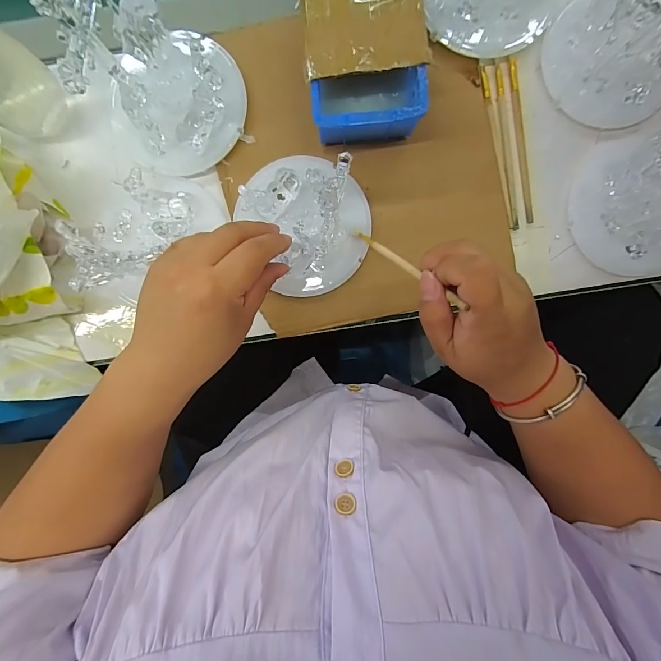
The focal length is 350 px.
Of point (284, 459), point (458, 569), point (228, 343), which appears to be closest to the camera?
point (458, 569)

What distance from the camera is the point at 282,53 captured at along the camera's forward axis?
333 mm

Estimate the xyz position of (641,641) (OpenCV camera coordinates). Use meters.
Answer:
(0.159, 0.159, 0.179)

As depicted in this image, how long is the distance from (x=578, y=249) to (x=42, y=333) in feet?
1.75

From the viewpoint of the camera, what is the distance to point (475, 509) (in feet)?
0.69

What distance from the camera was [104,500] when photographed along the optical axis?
242 mm

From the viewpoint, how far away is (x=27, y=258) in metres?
0.30

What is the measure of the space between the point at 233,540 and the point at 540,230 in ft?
1.23

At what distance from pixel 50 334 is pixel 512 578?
1.384 feet

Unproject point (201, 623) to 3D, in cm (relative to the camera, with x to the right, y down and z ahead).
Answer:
(-6.4, 14.5, 17.4)

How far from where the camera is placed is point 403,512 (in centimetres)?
20.6

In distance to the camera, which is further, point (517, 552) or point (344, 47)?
point (344, 47)

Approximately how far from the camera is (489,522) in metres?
0.21

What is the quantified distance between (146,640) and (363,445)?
156 mm

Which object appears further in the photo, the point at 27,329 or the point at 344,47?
the point at 27,329

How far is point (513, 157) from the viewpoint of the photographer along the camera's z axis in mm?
343

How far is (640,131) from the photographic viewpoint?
343 millimetres

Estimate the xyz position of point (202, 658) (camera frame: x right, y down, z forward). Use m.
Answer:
(-0.060, 0.153, 0.164)

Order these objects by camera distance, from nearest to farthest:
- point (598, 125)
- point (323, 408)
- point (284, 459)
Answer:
point (284, 459) < point (323, 408) < point (598, 125)

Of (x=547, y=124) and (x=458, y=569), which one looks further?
(x=547, y=124)

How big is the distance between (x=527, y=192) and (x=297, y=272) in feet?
0.78

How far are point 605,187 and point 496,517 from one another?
1.079 feet

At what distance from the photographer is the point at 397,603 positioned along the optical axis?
18.0 centimetres
